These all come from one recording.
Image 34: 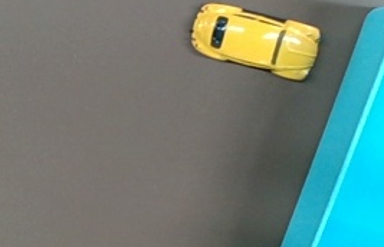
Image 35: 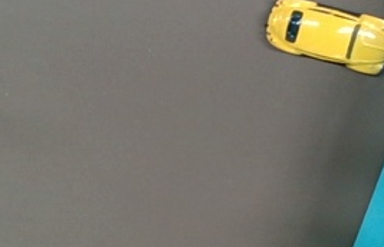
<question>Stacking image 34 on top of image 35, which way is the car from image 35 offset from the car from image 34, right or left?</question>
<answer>right</answer>
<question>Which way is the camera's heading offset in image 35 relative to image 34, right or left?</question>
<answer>left</answer>
